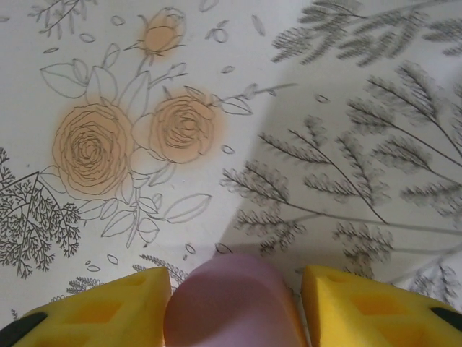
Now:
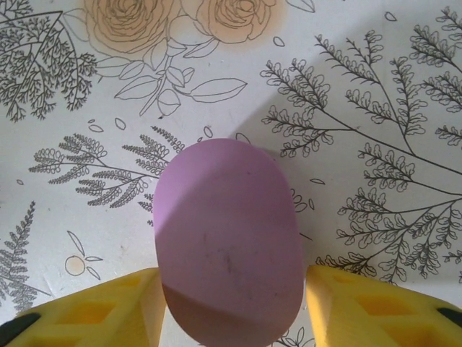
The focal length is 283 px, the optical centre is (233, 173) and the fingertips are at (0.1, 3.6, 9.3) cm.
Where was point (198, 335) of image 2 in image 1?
out of view
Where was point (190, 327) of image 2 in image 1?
out of view
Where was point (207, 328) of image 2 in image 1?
out of view
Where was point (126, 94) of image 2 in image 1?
[110, 231]
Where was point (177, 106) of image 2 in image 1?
[156, 232]
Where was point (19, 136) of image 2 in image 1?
[32, 290]
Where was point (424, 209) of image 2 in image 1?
[414, 272]
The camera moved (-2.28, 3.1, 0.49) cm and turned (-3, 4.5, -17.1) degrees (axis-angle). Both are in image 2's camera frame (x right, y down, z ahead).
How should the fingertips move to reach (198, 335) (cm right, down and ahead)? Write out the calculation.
In image 1: out of view, so can't triangulate
Estimated depth ≈ 8.4 cm
Right of the camera = (x - centre x) × depth / focal length = (198 - 233) × 8.4 / 283 = -1.0 cm
Down from the camera = (y - centre y) × depth / focal length = (335 - 173) × 8.4 / 283 = 4.8 cm
From the fingertips = (right, down, depth) - fingertips = (-1.0, 4.8, 8.4) - (0.1, 3.6, 9.3) = (-1.1, 1.2, -0.9) cm
Between the fingers? yes
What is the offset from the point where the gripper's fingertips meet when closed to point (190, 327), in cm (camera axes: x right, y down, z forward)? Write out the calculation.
In image 1: out of view, so can't triangulate
Estimated depth ≈ 8.4 cm
Right of the camera = (x - centre x) × depth / focal length = (190 - 233) × 8.4 / 283 = -1.3 cm
Down from the camera = (y - centre y) × depth / focal length = (327 - 173) × 8.4 / 283 = 4.6 cm
From the fingertips = (right, down, depth) - fingertips = (-1.3, 4.6, 8.4) - (0.1, 3.6, 9.3) = (-1.4, 1.0, -0.9) cm
Between the fingers? yes
